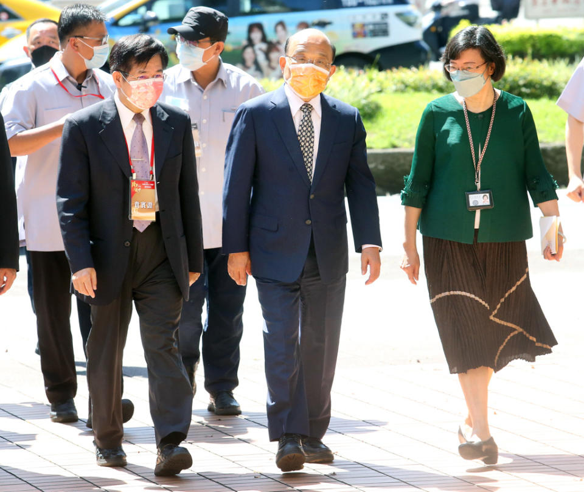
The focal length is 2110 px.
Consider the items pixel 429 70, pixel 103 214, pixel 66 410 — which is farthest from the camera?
pixel 429 70

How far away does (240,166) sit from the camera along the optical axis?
31.2 ft

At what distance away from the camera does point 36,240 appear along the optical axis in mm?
11113

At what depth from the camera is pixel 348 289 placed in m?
18.6

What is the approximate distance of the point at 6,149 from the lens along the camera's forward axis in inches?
363

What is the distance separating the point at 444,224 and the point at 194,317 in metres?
2.17

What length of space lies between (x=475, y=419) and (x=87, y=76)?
3075 mm

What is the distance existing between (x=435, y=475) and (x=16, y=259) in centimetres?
208

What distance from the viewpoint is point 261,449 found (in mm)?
10085

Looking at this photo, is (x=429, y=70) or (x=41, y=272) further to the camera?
(x=429, y=70)

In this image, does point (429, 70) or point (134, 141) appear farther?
point (429, 70)

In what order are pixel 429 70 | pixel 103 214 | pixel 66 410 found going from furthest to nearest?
pixel 429 70 → pixel 66 410 → pixel 103 214

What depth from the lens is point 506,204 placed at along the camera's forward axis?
9747 millimetres

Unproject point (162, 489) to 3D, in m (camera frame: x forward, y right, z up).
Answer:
(8.83, -0.54, -1.02)

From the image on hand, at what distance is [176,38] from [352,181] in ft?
7.78

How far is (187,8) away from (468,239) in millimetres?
25586

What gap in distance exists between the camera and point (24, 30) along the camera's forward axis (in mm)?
32634

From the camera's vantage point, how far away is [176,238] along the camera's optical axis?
9.40 meters

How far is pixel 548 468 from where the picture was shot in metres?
9.39

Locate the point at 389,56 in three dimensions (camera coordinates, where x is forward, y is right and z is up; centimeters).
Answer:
(3712, 171, 335)

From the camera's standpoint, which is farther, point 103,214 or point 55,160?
point 55,160

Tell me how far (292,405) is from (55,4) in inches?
1588

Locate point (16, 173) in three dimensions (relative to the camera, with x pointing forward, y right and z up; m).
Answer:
(11.64, -1.52, 0.40)
